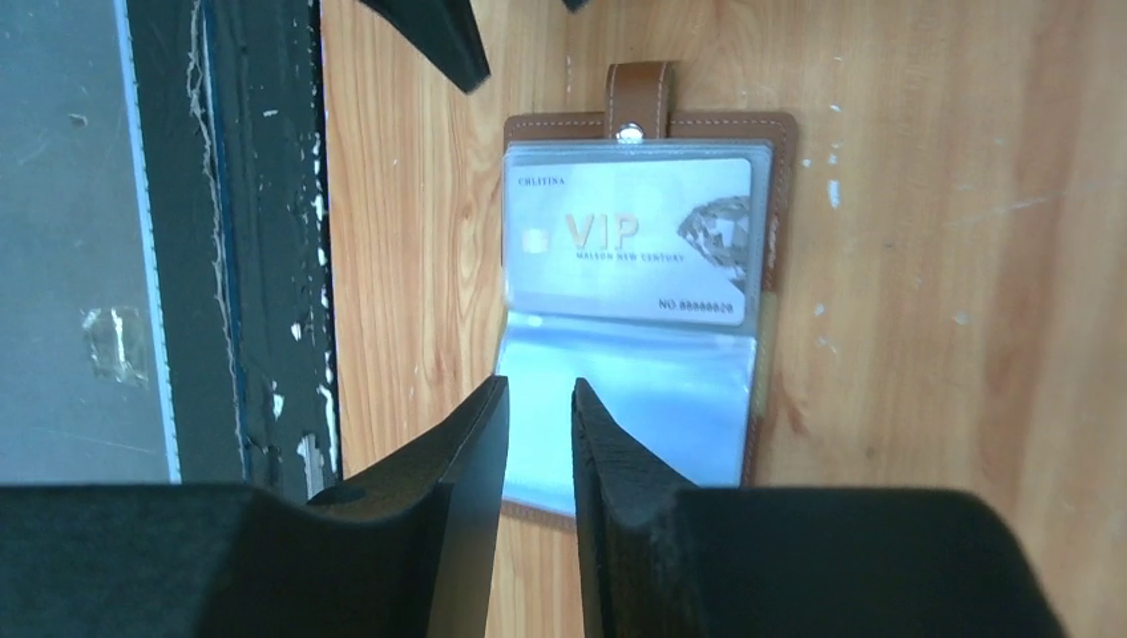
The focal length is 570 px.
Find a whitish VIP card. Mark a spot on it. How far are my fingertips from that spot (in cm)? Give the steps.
Where the fingertips would meet: at (535, 391), depth: about 14.9 cm
Whitish VIP card: at (631, 233), depth: about 19.8 cm
Ahead = object depth - fingertip depth = 19.8 - 14.9 = 4.9 cm
Right of the fingertips: about 3.1 cm
Down from the fingertips: about -4.8 cm
Total distance = sqrt(ahead^2 + right^2 + down^2) = sqrt(4.9^2 + 3.1^2 + (-4.8)^2) = 7.5 cm
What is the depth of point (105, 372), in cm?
34.5
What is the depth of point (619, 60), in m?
0.203
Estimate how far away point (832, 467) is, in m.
0.198
